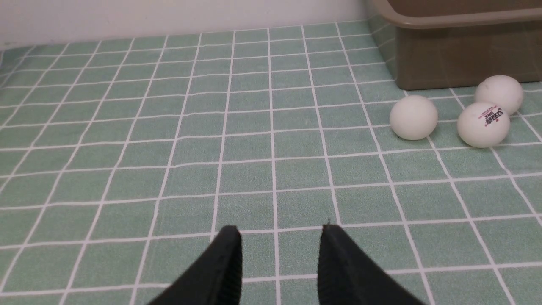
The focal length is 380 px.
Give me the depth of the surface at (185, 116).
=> 394 millimetres
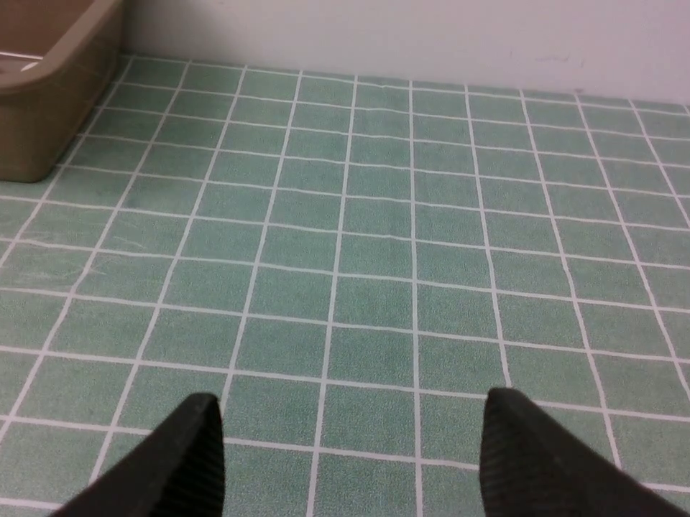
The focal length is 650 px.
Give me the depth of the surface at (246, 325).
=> 349 millimetres
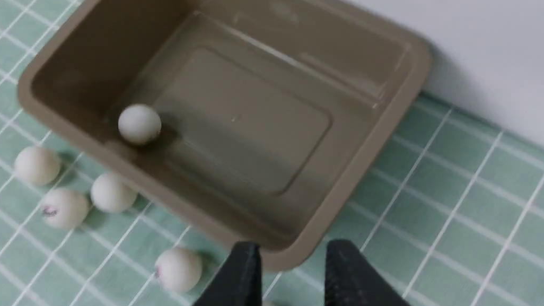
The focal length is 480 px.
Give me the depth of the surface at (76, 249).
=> 460 millimetres
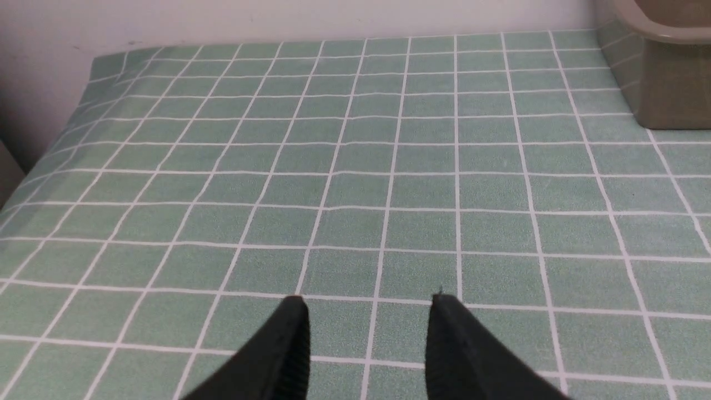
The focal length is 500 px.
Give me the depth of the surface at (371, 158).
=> 384 millimetres
